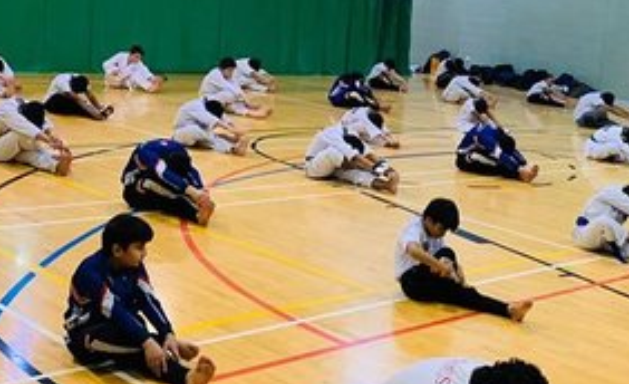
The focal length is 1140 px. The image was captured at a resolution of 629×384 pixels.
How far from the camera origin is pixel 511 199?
14.0 m

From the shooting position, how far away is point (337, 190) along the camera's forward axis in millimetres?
13883

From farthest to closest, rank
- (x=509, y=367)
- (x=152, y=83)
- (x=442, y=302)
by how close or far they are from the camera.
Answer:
(x=152, y=83) > (x=442, y=302) > (x=509, y=367)

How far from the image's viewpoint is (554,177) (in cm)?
1605

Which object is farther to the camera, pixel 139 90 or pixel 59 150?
pixel 139 90

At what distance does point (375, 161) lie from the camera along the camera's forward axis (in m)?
14.4

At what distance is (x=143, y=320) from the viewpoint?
713 cm

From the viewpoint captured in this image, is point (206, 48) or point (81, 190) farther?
point (206, 48)

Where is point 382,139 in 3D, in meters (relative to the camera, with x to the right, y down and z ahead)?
(1.07, -0.82, 17.92)

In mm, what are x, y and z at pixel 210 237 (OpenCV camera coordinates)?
(-963, 431, 10969)

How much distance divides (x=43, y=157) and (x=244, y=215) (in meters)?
2.93

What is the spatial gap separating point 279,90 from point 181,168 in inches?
574

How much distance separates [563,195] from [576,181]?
124 cm

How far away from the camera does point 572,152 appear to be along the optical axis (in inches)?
744

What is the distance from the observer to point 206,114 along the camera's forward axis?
16319 mm

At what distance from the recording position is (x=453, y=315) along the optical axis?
8.75 m

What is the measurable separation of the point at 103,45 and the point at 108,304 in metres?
19.2

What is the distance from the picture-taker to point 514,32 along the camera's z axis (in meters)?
31.0

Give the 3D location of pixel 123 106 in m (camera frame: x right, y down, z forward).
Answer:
(-3.34, -1.52, 20.88)

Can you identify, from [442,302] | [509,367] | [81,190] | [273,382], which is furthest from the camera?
[81,190]

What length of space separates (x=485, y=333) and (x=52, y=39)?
59.8 feet

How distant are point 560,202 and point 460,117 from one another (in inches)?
277

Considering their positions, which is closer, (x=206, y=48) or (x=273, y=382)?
(x=273, y=382)
